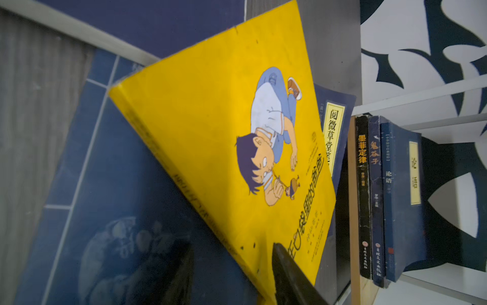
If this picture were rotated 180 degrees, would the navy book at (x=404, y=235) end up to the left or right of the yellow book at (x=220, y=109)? Left.
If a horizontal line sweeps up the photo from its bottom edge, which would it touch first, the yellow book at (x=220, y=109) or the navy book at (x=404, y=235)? The navy book.
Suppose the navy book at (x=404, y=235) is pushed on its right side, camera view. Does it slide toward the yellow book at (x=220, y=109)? Yes.
